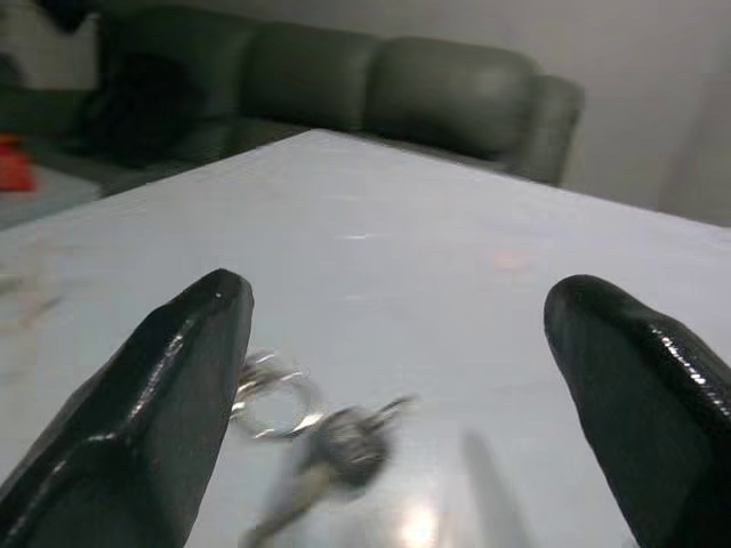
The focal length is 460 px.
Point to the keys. 321,440
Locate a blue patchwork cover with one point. I don't see a blue patchwork cover.
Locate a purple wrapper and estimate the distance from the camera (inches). I don't see any purple wrapper in this image.
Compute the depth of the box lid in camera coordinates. I'd need a view that shows the box lid, and this one doesn't.
